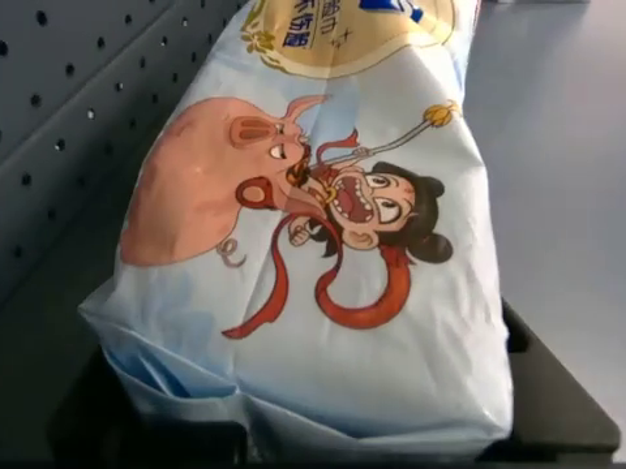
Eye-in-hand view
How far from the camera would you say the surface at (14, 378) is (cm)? 16.4
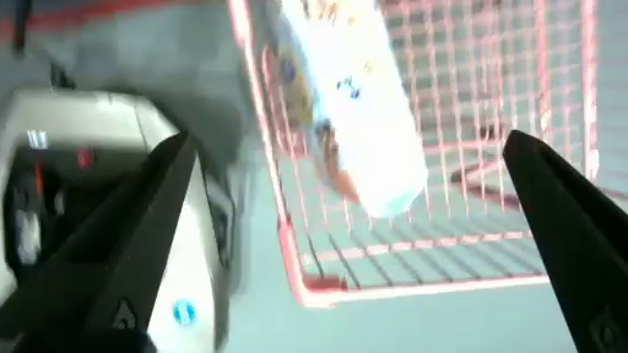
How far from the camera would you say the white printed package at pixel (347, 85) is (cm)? 32.8
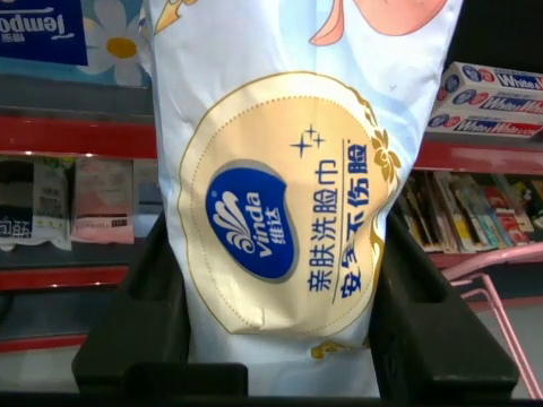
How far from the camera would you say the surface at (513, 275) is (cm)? 140.8
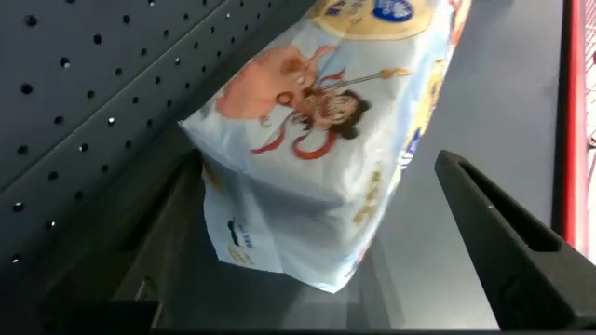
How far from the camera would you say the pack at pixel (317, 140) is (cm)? 10.1
